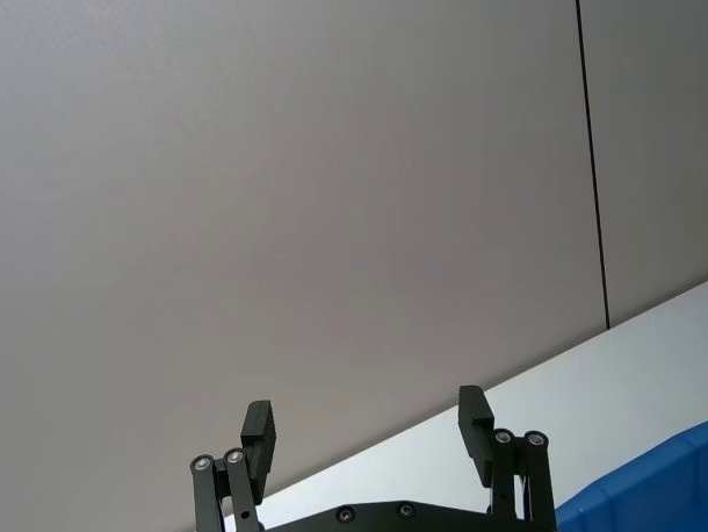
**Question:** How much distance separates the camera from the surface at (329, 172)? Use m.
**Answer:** 0.393

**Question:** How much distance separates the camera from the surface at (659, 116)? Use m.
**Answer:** 0.484

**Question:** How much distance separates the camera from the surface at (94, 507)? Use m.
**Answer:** 0.414

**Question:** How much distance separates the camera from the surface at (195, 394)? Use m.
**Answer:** 0.414

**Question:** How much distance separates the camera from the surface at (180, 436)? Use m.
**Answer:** 0.421

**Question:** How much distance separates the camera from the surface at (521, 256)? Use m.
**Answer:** 0.483

